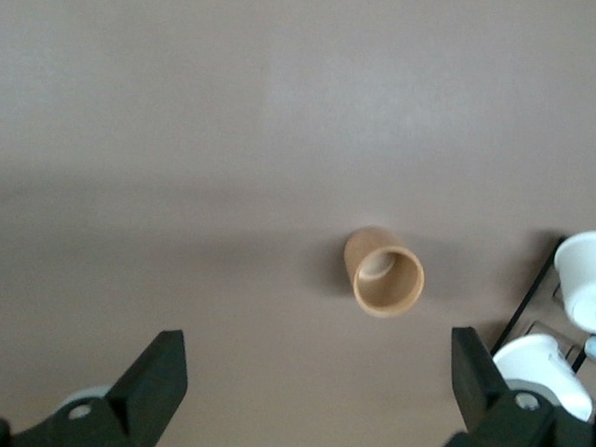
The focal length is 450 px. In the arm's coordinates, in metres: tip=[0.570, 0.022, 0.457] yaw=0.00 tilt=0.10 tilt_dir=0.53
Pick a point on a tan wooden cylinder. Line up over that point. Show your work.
Tan wooden cylinder: pixel (387, 274)
Spot straight below the gripper: (310, 190)
Offset right in the image: about 0.099 m
Offset up in the image: about -0.111 m
Image right, in the arm's axes = (cos(yaw), sin(yaw)) = (cos(0.00), sin(0.00)) = (1.000, 0.000)
Image up, in the arm's axes = (-sin(yaw), cos(yaw)) = (0.000, 1.000)
Move = offset right * image right + offset up * image up = 0.099 * (1.000, 0.000) + (-0.111) * (0.000, 1.000) = (0.099, -0.111) m
Goal = tip + move = (0.570, 0.022) + (0.099, -0.111) = (0.669, -0.089) m
Distance to move = sqrt(0.099^2 + (-0.111)^2) = 0.149 m
Lined up already (within 0.02 m)? 0.149 >= 0.02, so no
